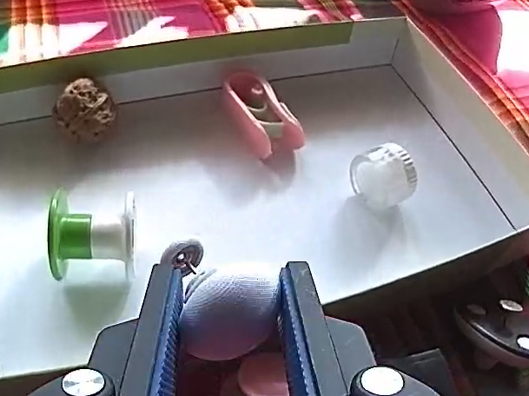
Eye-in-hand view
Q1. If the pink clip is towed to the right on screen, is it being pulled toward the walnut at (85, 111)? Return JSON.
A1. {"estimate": "no"}

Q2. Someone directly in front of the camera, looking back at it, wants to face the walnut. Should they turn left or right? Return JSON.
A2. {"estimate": "right"}

